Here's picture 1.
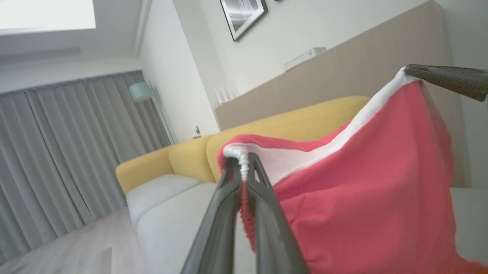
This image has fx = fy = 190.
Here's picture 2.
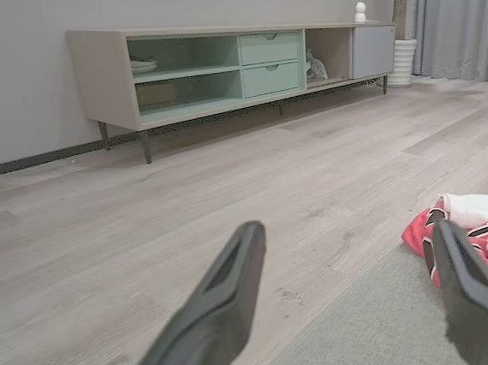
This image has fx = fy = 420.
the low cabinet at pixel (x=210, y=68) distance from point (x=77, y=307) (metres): 1.3
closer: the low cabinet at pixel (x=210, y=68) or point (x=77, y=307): point (x=77, y=307)
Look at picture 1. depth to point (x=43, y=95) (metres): 2.5
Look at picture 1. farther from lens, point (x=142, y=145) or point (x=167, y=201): point (x=142, y=145)
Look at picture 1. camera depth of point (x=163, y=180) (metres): 2.0
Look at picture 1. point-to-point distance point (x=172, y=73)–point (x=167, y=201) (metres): 1.6
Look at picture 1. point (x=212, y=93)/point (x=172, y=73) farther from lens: point (x=172, y=73)
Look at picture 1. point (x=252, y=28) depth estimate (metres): 1.4
